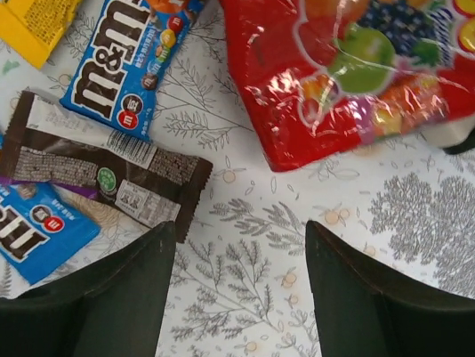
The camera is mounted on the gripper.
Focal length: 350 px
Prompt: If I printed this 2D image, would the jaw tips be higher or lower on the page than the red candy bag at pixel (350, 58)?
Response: lower

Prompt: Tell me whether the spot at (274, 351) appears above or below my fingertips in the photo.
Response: below

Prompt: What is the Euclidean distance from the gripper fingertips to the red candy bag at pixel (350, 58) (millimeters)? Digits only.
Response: 112

